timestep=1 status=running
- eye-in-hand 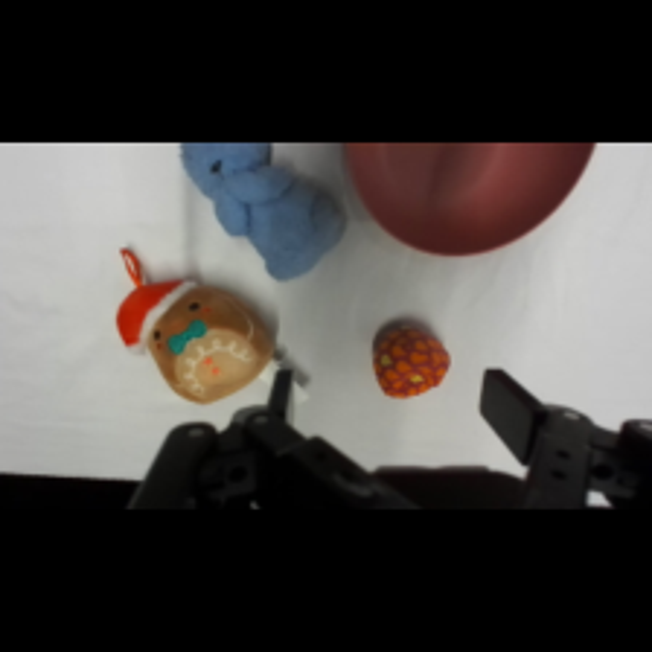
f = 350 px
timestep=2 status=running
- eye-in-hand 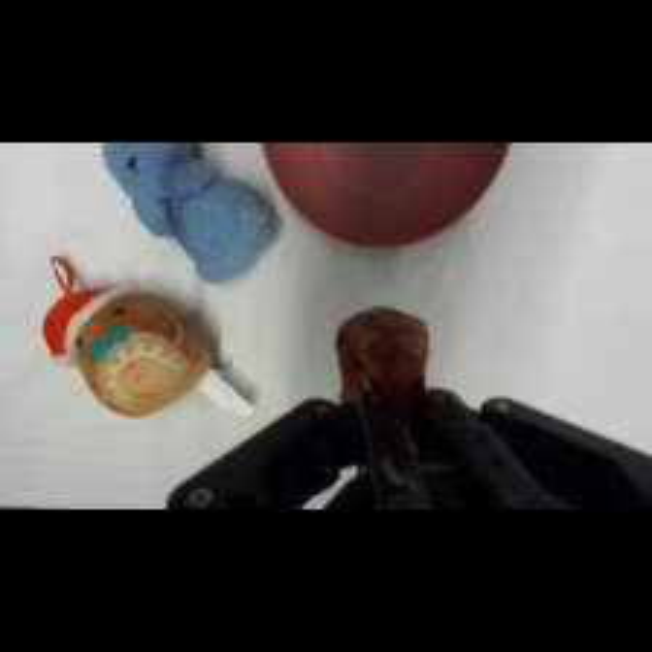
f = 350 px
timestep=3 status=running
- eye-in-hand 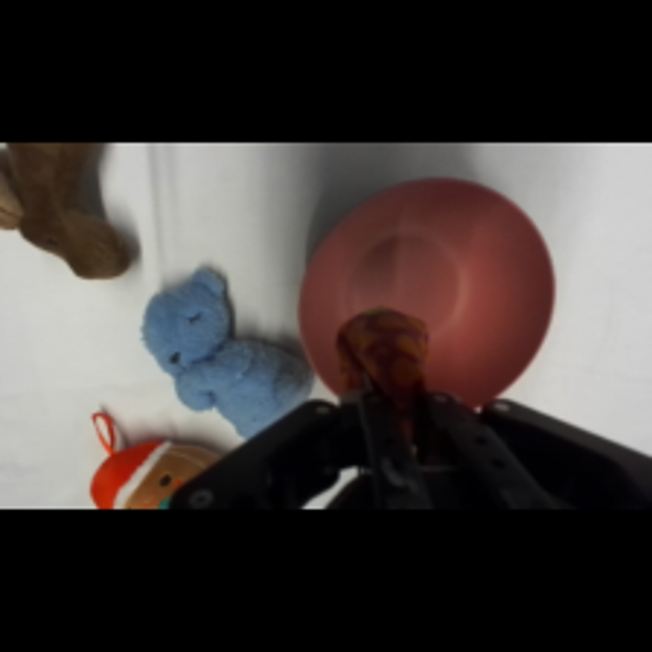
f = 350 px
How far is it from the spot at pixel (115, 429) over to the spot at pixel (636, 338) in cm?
~49.1 centimeters

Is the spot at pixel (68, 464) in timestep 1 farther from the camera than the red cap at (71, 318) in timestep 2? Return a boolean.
True

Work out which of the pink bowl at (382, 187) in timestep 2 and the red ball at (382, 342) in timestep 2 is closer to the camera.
The red ball

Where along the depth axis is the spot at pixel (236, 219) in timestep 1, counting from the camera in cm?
~26.9 centimeters

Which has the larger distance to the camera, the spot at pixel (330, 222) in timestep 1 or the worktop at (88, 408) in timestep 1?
The worktop at (88, 408) in timestep 1

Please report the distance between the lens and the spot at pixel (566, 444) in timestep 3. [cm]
~9.6 centimeters

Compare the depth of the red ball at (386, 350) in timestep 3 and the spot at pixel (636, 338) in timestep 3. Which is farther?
The spot at pixel (636, 338) in timestep 3

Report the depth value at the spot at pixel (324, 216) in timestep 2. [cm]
~27.5 centimeters

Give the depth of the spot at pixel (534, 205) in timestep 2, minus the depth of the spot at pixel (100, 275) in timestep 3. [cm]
6.5 centimeters

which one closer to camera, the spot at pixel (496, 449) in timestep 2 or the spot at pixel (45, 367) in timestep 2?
The spot at pixel (496, 449) in timestep 2

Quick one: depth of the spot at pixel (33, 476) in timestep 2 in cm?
~39.3 centimeters

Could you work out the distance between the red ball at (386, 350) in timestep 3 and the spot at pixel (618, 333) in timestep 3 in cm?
~29.3 centimeters

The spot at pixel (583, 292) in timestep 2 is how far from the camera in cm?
~33.6 centimeters

